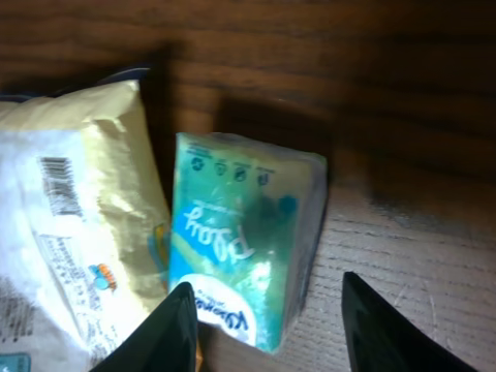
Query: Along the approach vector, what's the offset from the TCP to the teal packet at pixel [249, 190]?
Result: About 0.03 m.
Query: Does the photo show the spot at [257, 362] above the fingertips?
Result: No.
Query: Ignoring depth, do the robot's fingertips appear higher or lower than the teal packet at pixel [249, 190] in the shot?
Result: Lower.
